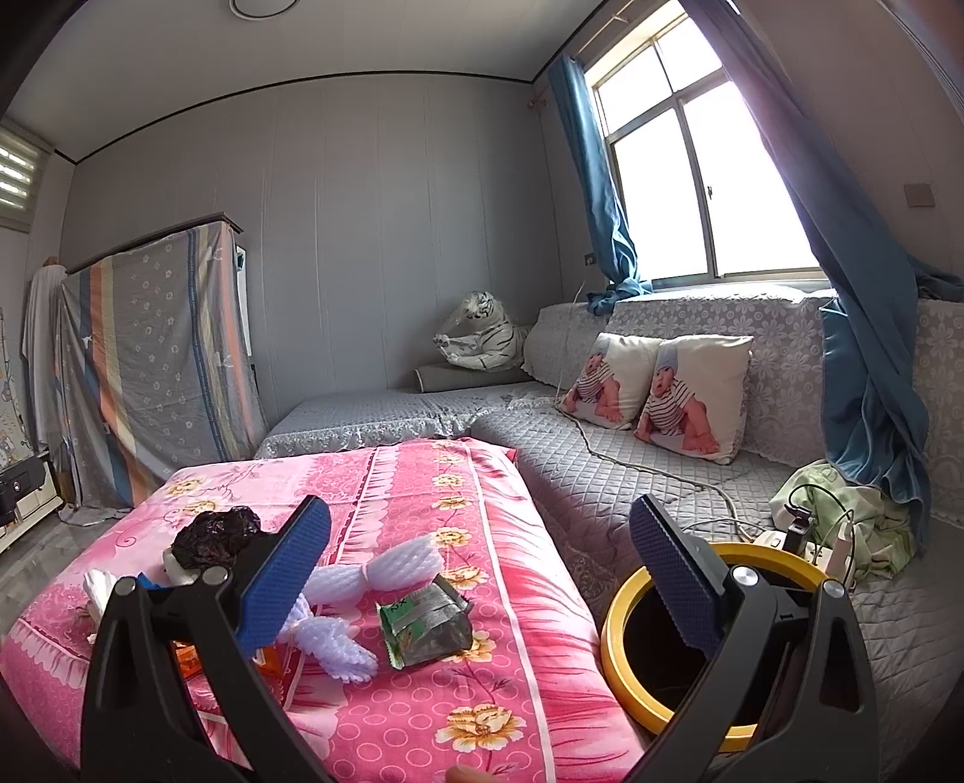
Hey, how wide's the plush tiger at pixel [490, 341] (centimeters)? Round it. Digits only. 51
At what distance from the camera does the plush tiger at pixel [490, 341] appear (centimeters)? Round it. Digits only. 236
